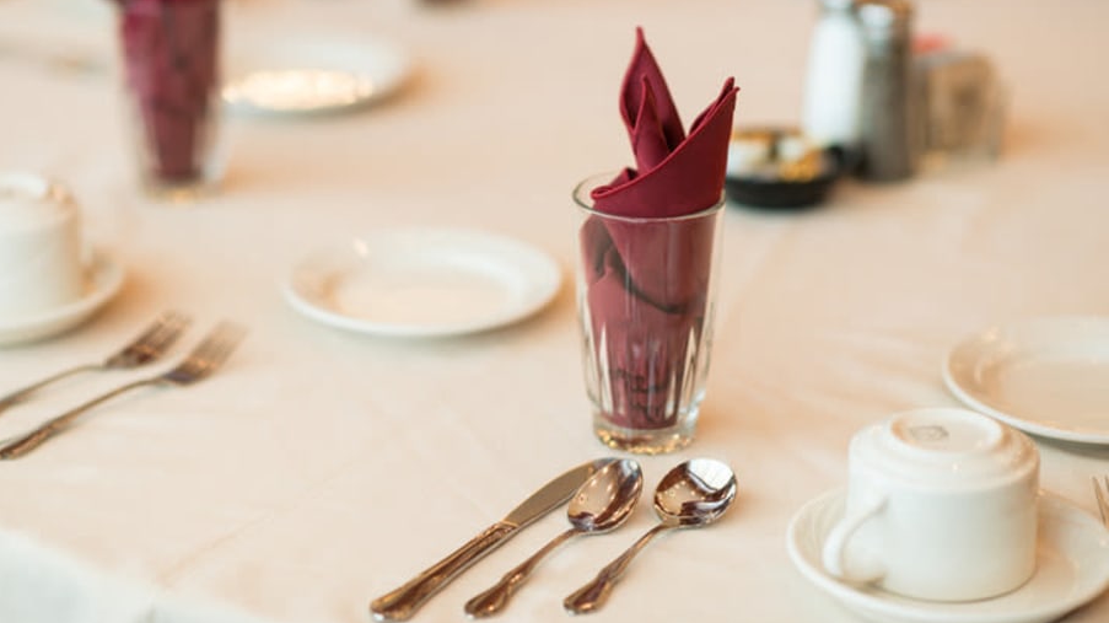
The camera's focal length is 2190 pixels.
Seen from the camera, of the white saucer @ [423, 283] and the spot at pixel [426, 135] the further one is the spot at pixel [426, 135].
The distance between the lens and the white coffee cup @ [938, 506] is 3 feet.
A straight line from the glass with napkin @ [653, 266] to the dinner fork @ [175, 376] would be 1 foot long.
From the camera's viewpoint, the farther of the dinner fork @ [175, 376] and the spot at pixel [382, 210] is the spot at pixel [382, 210].
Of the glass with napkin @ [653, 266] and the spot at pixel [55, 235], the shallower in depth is the glass with napkin @ [653, 266].
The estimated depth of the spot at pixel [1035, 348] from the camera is 4 feet.
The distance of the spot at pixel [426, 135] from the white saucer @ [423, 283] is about 1 foot.
